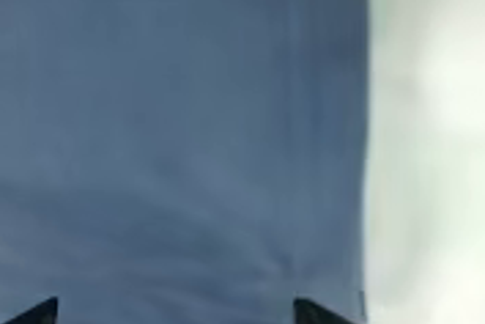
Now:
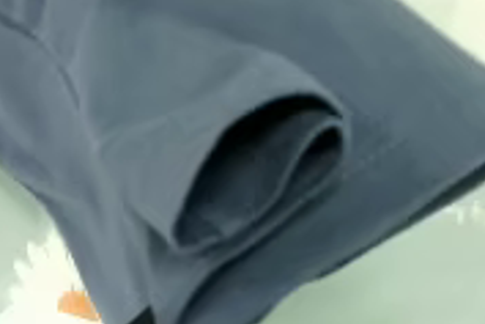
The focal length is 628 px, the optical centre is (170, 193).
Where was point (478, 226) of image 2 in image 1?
out of view
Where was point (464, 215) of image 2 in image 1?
out of view
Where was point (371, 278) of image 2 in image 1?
out of view
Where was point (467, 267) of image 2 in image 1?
out of view
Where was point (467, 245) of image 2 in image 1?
out of view
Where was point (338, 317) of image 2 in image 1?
out of view
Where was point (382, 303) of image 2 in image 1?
out of view
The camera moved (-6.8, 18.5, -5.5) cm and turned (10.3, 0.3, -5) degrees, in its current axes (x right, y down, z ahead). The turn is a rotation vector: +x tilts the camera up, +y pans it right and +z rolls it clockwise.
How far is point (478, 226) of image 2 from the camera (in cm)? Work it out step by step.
Same point in image 1: out of view, so can't triangulate
Estimated depth ~ 29.7 cm
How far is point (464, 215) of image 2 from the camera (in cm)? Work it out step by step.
Same point in image 1: out of view, so can't triangulate
Estimated depth ~ 29.8 cm
